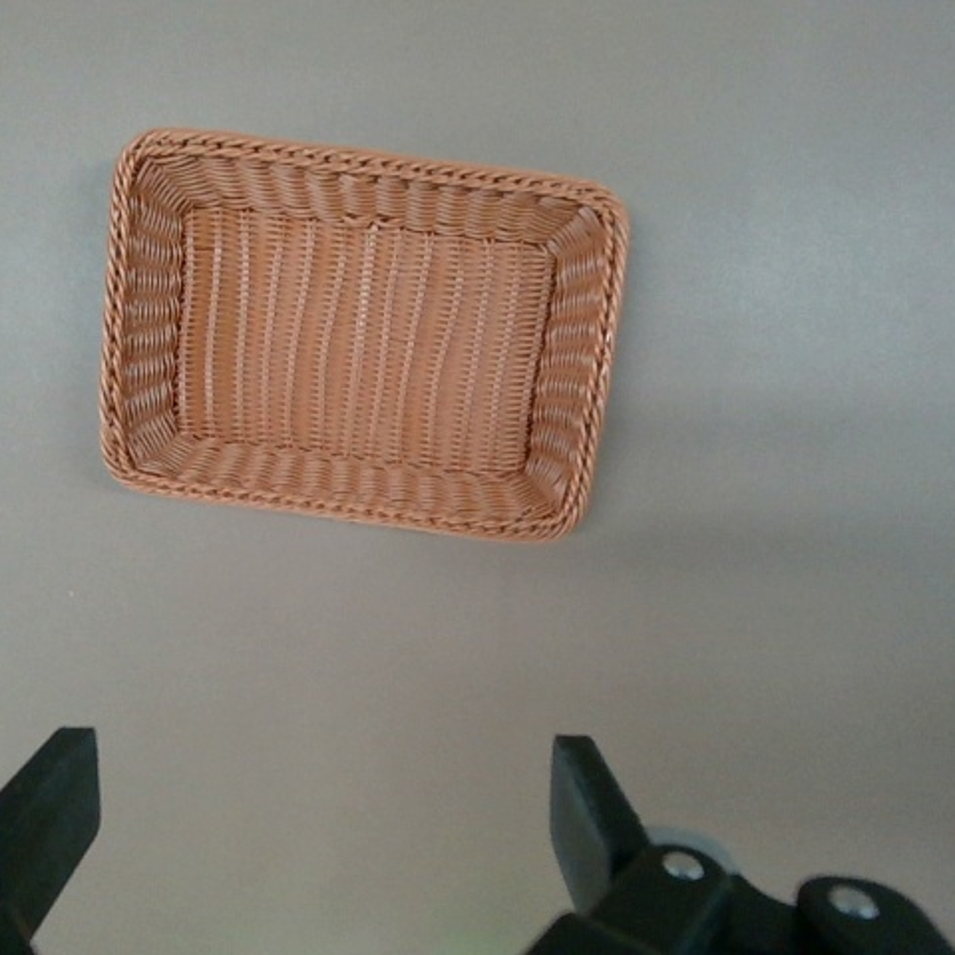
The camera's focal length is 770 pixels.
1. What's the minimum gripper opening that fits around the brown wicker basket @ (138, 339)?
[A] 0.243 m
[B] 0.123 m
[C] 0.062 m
[A]
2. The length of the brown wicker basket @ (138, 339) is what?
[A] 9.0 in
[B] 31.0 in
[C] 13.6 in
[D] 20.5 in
[C]
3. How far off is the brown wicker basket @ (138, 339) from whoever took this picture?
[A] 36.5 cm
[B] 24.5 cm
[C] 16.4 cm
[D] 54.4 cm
[D]
